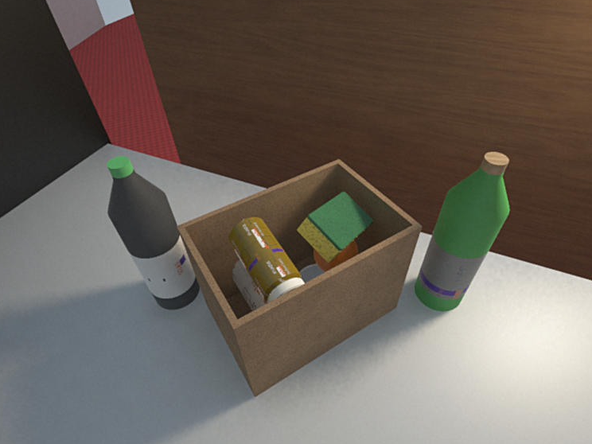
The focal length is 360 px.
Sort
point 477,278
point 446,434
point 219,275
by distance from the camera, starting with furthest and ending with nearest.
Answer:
point 477,278 → point 219,275 → point 446,434

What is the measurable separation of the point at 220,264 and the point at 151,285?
13.0 centimetres

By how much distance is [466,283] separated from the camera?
61.3 cm

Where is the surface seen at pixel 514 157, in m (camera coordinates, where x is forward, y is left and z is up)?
(0.892, -0.537, 0.159)

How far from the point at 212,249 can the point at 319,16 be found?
2.074ft

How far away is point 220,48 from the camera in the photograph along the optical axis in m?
1.045

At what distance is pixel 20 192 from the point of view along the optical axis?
2.993 feet

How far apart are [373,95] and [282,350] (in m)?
0.699

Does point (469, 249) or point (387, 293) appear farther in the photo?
point (387, 293)

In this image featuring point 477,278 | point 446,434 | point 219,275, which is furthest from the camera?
point 477,278

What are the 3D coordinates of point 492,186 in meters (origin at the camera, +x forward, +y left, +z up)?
(0.490, -0.266, 0.048)

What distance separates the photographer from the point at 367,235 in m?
0.648

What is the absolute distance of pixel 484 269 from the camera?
28.94 inches

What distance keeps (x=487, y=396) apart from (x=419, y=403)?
0.352 feet

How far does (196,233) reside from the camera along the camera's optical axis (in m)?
0.556

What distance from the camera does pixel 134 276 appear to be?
0.748 meters

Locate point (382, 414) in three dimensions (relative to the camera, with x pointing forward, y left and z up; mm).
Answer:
(549, -132, -294)

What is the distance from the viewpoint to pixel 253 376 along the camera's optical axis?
0.522m

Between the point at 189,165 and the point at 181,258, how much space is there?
91.6cm

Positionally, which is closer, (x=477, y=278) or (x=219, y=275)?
(x=219, y=275)

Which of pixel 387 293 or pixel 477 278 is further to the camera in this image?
pixel 477 278

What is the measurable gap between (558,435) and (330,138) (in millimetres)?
843

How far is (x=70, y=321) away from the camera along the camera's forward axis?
67.7 cm
